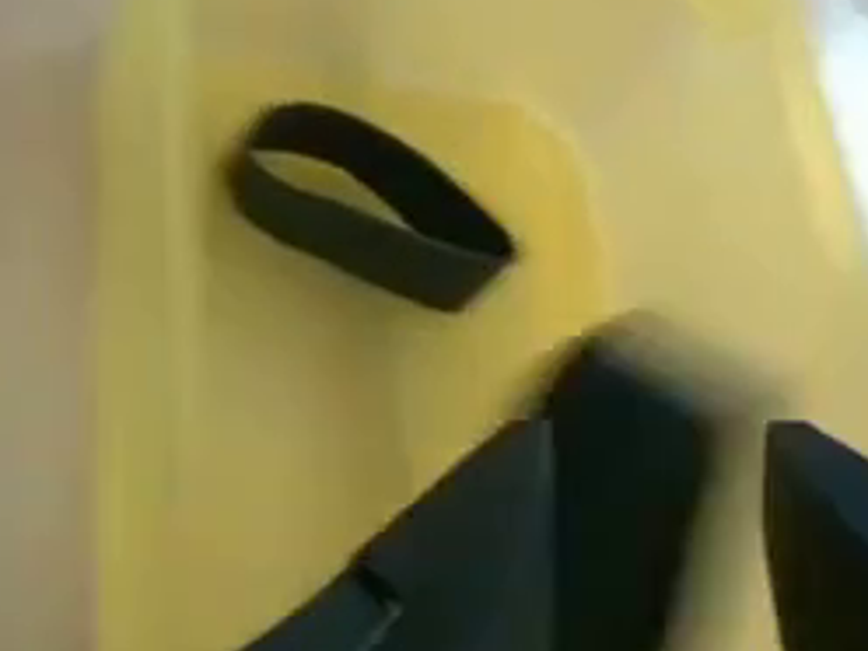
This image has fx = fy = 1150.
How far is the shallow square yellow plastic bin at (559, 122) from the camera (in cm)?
21.6
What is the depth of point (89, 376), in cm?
18.7
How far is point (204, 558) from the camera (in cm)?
18.5
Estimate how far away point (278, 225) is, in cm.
21.1
